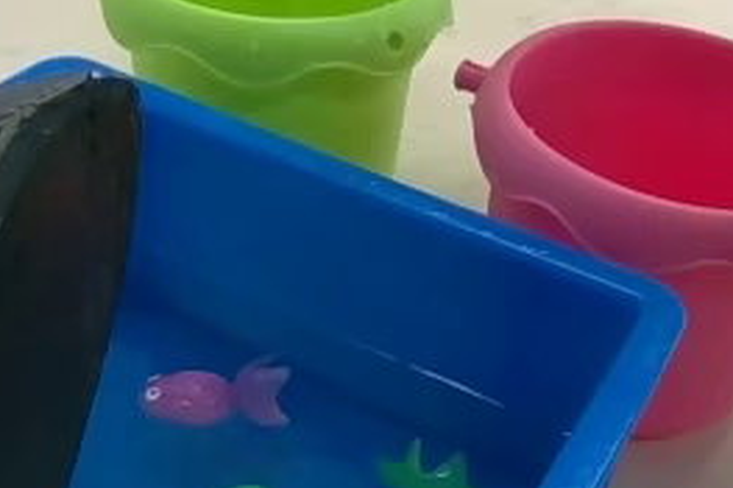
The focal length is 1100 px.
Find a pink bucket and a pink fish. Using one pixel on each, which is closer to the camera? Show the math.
Pink bucket: pixel (656, 146), depth ≈ 36.1 cm
Pink fish: pixel (193, 397), depth ≈ 30.0 cm
Compare the depths: 30.0 < 36.1
Answer: pink fish
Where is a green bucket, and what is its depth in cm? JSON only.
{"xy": [210, 20], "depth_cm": 32.0}
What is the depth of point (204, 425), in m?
0.298
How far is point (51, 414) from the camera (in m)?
0.074
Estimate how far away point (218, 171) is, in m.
0.295
